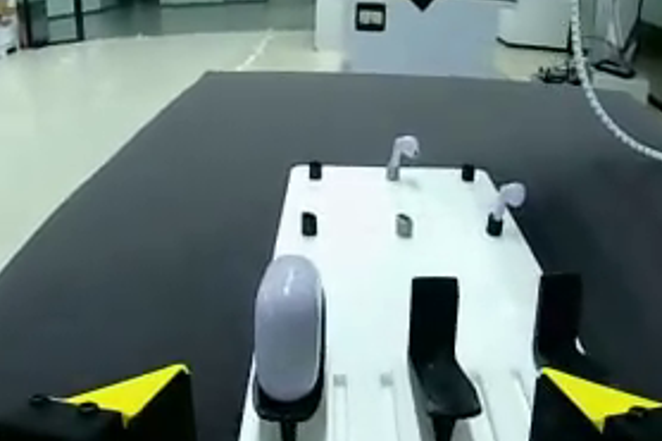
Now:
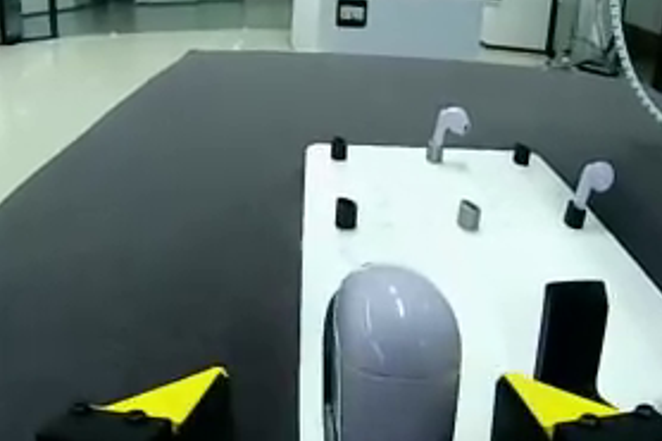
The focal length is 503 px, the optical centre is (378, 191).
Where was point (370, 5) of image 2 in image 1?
[388, 10]
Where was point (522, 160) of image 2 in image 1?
[468, 177]
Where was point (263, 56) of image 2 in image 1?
[274, 77]
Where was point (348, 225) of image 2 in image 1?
[310, 235]
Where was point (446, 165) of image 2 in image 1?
[401, 182]
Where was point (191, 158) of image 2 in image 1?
[199, 177]
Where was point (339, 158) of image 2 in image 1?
[315, 178]
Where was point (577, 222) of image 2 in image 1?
[496, 232]
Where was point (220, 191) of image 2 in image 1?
[219, 206]
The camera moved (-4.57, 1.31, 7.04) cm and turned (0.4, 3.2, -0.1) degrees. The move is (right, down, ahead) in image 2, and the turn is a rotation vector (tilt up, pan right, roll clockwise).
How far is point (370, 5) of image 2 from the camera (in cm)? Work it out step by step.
Same point in image 1: (388, 10)
Lens distortion: too large to triangulate
Depth by eye ≈ 239.4 cm
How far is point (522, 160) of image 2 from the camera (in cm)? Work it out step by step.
Same point in image 1: (468, 177)
Lens distortion: small
Without the rotation = (468, 177) rotated by (-0.4, -3.2, 0.1) degrees = (439, 181)
Parallax in x = 439 - 522 = -83 px
Pixels from centre = 439 - 378 = 61 px
Depth = (focal length × move right - pixels from centre × move ahead) / parallax = (503 × (-4.57) - 61 × 7.04) / (-83) = (-2298.71 - 429.44) / (-83) = -2728.15 / (-83) = 32.9 cm
